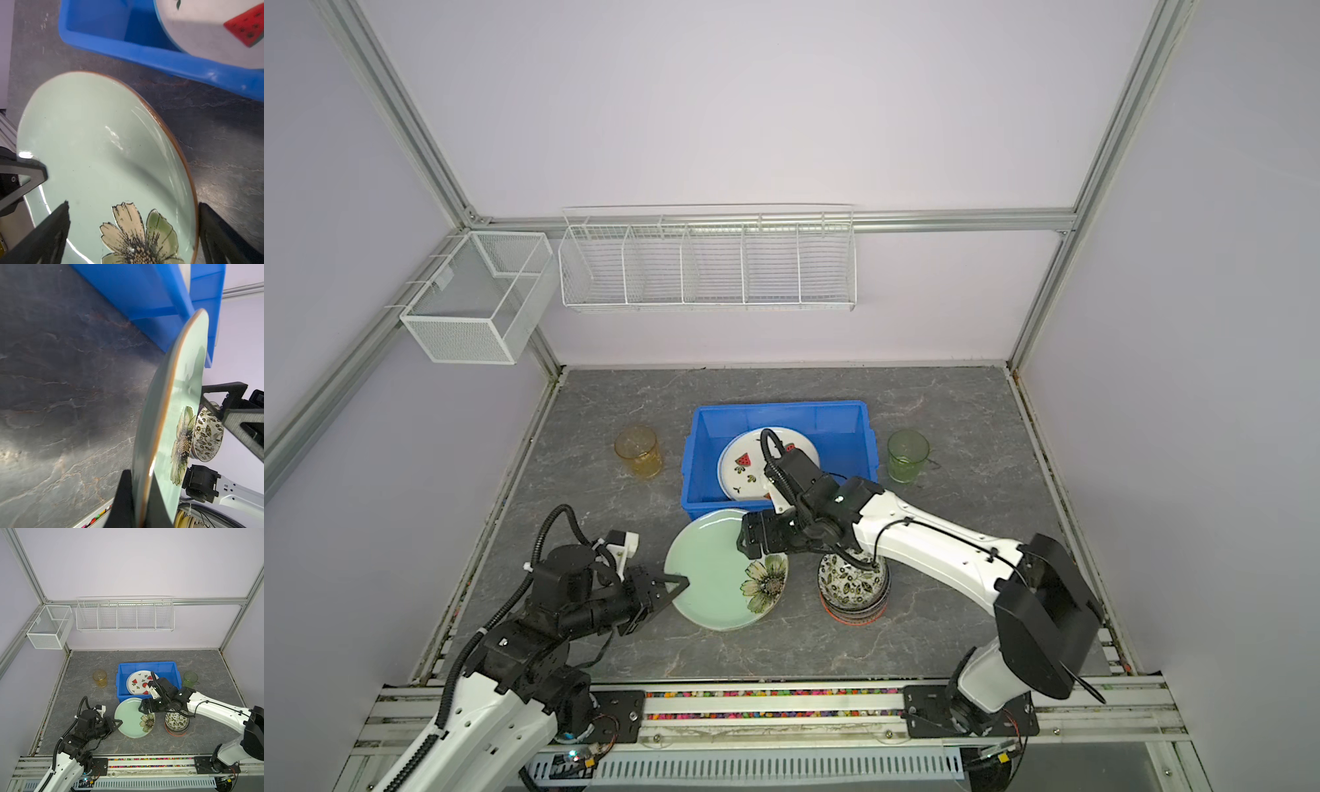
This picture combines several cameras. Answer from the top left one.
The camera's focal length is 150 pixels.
Q1. pointing line of jaws within 0.8 in of the flower at x=142, y=246
A1. no

Q2. pointing line of jaws within 2 in of the plastic bin at x=193, y=71
A2. no

Q3. How much do I need to move up or down, in my own frame, to center the gripper on the white watermelon plate at x=216, y=34?
A3. 3.9 in up

Q4. The white watermelon plate at x=216, y=34, left of the hand or right of it?
A4. right

